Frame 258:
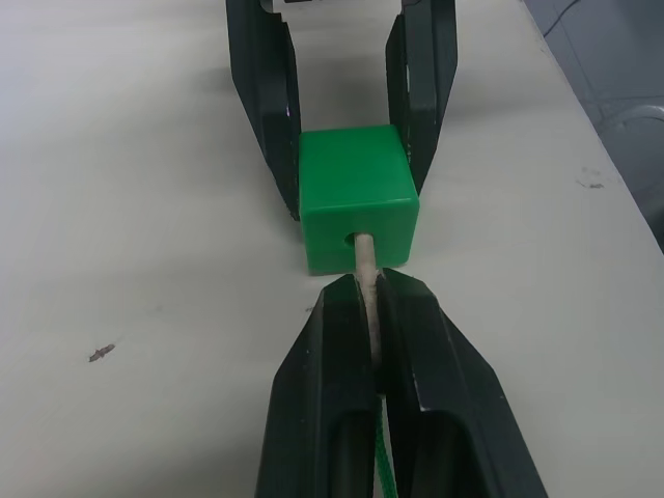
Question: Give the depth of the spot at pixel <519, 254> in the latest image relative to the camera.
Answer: The spot at pixel <519, 254> in the latest image lies at roughly 4.8 inches from the camera.

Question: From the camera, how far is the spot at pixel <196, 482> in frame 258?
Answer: The camera sees the spot at pixel <196, 482> in frame 258 at a depth of 3.8 inches.

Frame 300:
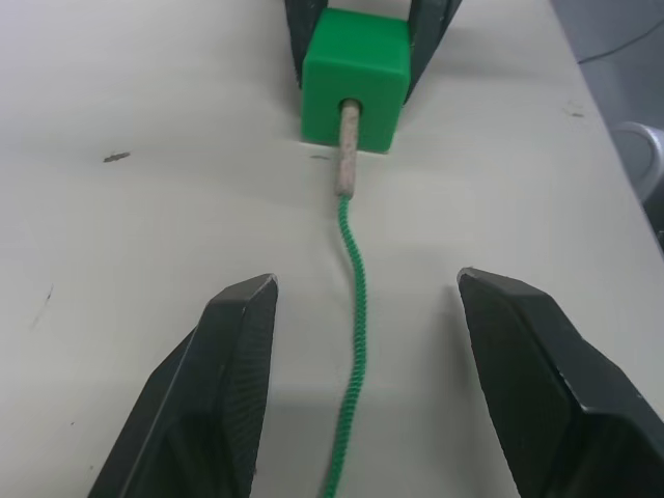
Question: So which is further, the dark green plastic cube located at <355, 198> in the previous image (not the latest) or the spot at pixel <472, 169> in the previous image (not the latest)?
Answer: Between the dark green plastic cube located at <355, 198> in the previous image (not the latest) and the spot at pixel <472, 169> in the previous image (not the latest), the object deeper in the scene is the spot at pixel <472, 169> in the previous image (not the latest).

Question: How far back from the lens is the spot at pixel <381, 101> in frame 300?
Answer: The estimated depth of the spot at pixel <381, 101> in frame 300 from the camera is 4.5 inches.

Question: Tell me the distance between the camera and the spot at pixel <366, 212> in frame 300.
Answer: Along the camera's viewing axis, the spot at pixel <366, 212> in frame 300 is 4.7 inches out.

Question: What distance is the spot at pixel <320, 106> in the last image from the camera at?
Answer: The estimated depth of the spot at pixel <320, 106> in the last image from the camera is 4.7 inches.

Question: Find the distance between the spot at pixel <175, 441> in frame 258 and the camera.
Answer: The distance between the lens and the spot at pixel <175, 441> in frame 258 is 4.0 inches.

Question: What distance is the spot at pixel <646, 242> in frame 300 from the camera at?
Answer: The z-distance from the camera to the spot at pixel <646, 242> in frame 300 is 4.8 inches.

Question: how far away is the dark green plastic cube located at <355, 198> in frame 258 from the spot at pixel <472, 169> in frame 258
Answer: The distance of the spot at pixel <472, 169> in frame 258 from the dark green plastic cube located at <355, 198> in frame 258 is about 2.2 inches.

